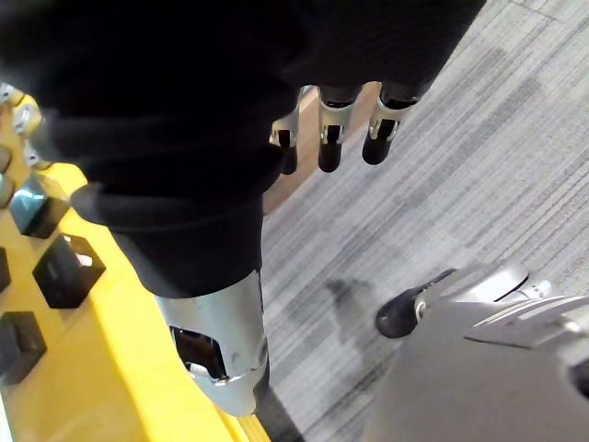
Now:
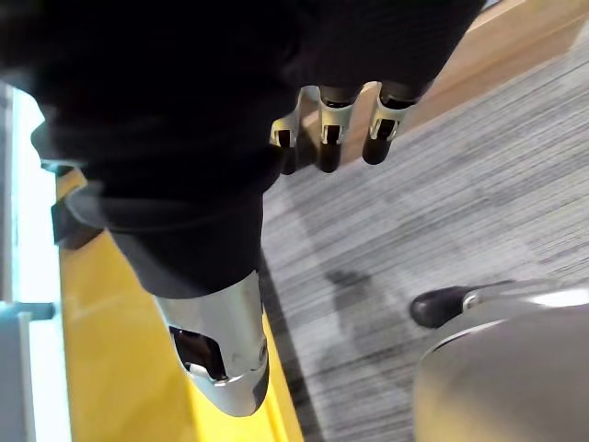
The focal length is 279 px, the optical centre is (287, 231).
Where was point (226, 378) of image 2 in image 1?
on the gripper
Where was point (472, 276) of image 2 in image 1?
[417, 276]
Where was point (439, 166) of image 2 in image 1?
[357, 186]
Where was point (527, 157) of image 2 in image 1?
[424, 159]
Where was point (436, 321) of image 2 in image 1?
[402, 330]
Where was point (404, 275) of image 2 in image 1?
[361, 294]
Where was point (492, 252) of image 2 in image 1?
[426, 249]
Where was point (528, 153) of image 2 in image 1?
[424, 155]
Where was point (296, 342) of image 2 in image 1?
[283, 396]
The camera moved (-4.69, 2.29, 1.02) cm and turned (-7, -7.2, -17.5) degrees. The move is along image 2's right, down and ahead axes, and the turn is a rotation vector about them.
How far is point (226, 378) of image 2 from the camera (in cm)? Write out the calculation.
Same point in image 1: it moves with the camera, so can't triangulate
Estimated depth ≈ 8.9 cm
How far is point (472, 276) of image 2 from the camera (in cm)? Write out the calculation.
Same point in image 1: (417, 276)
Lens distortion: small
Corrected for the turn = (417, 276) rotated by (7, 7.2, 17.5) degrees = (443, 288)
Shift in x = 443 − 472 = -29 px
Pixels from centre = 443 − 287 = 156 px
Depth = (focal length × move right − pixels from centre × move ahead) / shift = (279 × (-4.69) − 156 × 1.02) / (-29) = (-1308.51 − 159.12) / (-29) = -1467.63 / (-29) = 50.6 cm
